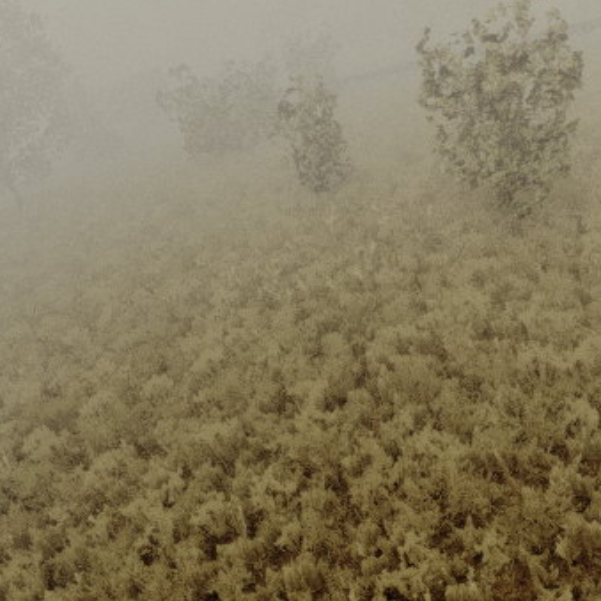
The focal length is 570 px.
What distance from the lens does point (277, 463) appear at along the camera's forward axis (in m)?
6.93

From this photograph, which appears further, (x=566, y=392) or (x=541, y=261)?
(x=541, y=261)

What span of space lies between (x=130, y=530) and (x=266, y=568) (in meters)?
2.00

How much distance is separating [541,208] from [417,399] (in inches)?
197

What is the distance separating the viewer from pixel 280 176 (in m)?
19.9

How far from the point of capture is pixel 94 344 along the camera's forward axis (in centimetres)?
1236

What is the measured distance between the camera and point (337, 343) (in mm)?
9000

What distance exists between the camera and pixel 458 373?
26.0 ft

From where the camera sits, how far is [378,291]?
10.3m

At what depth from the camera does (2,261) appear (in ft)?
73.3

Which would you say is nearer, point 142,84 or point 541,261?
point 541,261

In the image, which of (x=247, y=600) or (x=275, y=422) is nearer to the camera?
(x=247, y=600)

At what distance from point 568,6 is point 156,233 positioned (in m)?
34.3

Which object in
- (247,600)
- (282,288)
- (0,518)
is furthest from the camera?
(282,288)

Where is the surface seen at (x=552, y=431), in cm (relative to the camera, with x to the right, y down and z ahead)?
(269, 139, 613)

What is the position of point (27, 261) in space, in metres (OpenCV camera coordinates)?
(-10.54, -1.54, 21.75)

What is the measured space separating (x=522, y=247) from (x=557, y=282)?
3.75ft

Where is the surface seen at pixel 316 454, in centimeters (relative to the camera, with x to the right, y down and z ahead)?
(19, 180, 672)

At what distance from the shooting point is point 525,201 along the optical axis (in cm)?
1175

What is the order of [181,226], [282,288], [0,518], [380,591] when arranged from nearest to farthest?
[380,591] → [0,518] → [282,288] → [181,226]

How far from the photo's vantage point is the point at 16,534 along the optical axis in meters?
7.54
